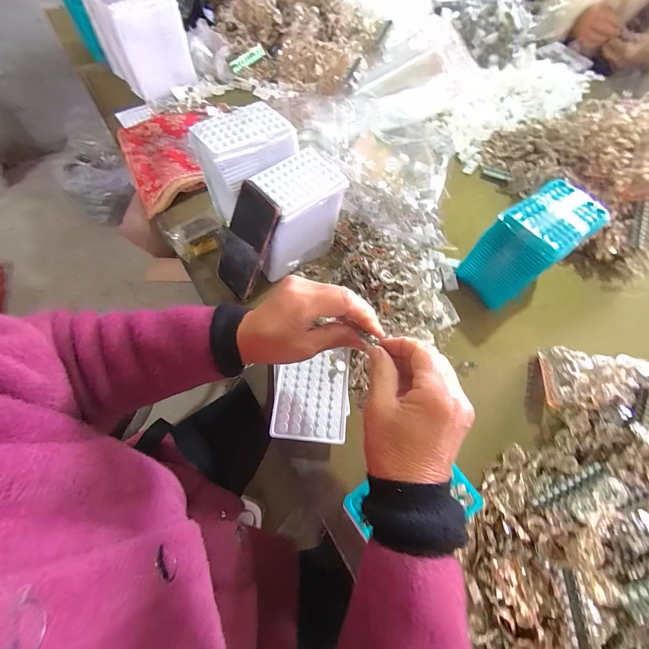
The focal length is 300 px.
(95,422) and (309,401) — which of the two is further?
(309,401)

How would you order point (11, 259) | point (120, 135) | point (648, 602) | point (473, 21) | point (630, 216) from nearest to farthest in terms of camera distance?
point (648, 602), point (630, 216), point (120, 135), point (473, 21), point (11, 259)

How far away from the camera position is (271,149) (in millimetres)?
425

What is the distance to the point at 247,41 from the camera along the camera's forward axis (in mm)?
726

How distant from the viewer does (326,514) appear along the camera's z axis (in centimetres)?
37.7

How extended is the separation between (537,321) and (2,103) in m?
2.133

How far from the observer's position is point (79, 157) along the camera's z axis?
1244mm

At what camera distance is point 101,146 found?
126.1 centimetres

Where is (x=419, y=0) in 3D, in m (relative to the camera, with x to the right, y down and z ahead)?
(0.313, -1.070, 1.003)

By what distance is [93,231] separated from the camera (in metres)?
1.372

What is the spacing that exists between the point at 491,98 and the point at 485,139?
0.382ft

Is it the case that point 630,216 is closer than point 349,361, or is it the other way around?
point 349,361

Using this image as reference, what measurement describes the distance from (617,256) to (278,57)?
2.809 feet

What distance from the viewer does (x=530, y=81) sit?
0.733 m

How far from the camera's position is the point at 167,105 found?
64.5 centimetres

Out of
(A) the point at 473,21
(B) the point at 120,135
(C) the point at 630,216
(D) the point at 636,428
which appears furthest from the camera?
(A) the point at 473,21

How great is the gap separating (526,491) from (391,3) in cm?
143.7

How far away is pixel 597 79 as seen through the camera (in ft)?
2.660

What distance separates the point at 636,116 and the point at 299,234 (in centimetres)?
59.5

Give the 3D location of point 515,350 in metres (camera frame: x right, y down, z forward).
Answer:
(0.303, 0.041, 0.480)

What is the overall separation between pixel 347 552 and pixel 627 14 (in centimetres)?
155.9

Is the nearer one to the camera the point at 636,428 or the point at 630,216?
the point at 636,428

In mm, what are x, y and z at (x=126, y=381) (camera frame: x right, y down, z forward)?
(-188, 54, 288)
